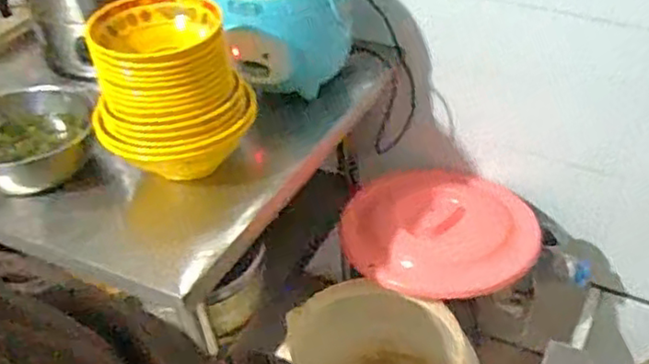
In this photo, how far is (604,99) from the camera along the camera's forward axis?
51.12 inches

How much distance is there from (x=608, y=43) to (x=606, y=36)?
16 mm

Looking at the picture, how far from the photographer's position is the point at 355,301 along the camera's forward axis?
1.181 meters

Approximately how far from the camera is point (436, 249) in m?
1.187

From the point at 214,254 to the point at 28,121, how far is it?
428mm

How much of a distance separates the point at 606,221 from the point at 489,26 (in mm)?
508

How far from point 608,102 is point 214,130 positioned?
0.799 meters

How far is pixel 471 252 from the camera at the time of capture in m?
1.170

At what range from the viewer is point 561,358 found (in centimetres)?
72.1

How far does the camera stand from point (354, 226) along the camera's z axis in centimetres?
125.2

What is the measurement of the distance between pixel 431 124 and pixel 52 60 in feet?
2.495

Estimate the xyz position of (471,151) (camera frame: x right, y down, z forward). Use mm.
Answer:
(329, -68, 1463)

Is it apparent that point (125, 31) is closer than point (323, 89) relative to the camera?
Yes

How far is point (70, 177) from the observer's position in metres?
1.082

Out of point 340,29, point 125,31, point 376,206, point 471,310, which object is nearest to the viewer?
point 125,31

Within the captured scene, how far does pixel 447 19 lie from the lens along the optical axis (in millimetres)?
1269

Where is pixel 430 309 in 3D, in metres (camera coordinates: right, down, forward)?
(0.186, 0.223, 1.139)

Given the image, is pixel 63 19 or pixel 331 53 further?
pixel 63 19

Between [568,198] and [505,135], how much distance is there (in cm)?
19.9

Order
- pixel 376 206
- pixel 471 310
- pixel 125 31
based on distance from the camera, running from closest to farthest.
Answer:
1. pixel 125 31
2. pixel 376 206
3. pixel 471 310

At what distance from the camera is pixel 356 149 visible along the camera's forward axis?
4.136ft

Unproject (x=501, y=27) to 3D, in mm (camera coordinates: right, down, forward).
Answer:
(341, -297, 1274)

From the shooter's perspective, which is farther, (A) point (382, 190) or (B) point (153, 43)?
(A) point (382, 190)
